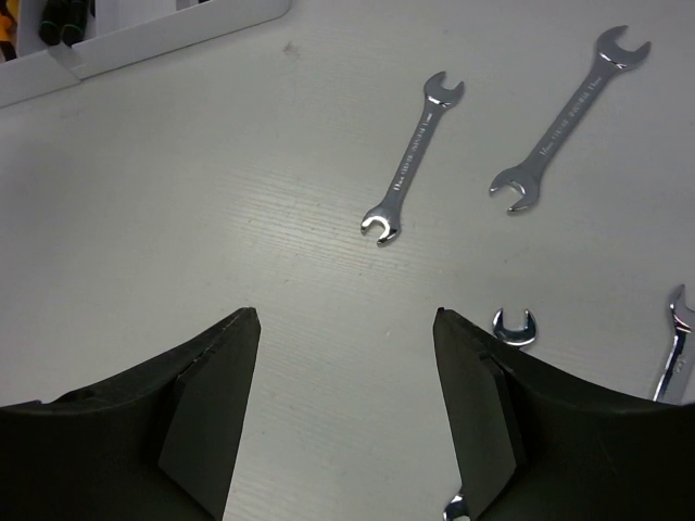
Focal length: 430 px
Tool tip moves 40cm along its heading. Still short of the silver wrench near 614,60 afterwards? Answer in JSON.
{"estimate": false}
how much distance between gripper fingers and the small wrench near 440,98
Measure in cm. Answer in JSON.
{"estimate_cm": 26.1}
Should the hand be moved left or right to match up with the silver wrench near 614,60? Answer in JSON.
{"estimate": "right"}
